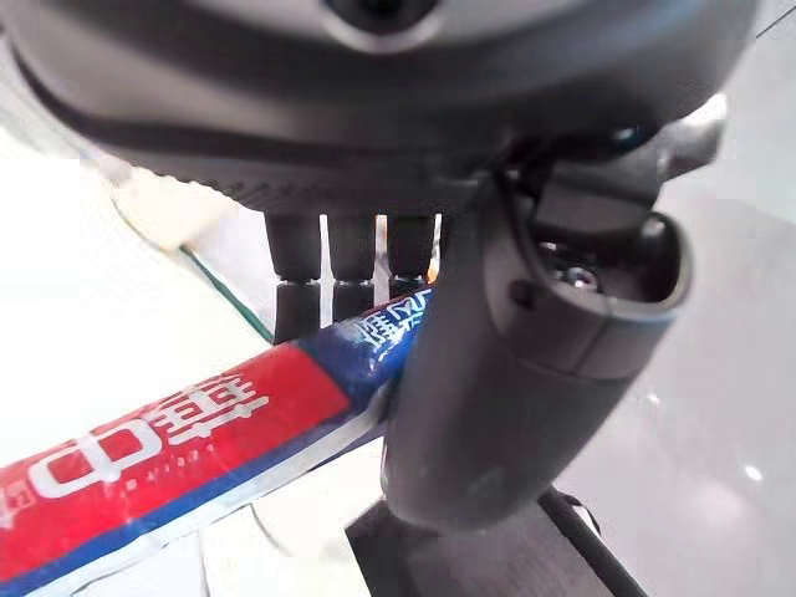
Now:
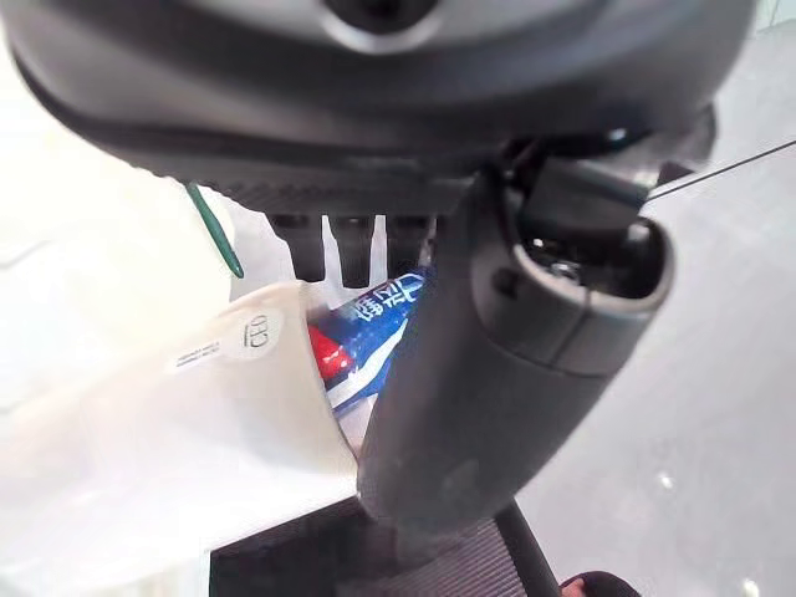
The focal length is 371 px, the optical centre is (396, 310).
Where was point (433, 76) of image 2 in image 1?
on the gripper
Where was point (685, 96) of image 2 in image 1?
on the gripper
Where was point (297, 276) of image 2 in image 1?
moved
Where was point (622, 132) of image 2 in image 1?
on the gripper
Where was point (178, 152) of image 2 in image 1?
on the gripper
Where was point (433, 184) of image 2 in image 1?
on the gripper
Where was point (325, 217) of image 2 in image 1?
on the gripper
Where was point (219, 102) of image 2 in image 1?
on the gripper
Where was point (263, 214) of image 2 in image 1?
on the gripper
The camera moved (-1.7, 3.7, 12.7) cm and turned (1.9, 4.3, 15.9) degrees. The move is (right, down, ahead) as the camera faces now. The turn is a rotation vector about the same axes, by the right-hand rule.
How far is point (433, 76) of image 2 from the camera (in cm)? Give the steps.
Match in image 1: it moves with the camera, so can't triangulate
Depth by eye ≈ 4.6 cm
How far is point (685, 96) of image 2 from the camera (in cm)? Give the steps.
Match in image 1: it moves with the camera, so can't triangulate
Depth by eye ≈ 5.0 cm
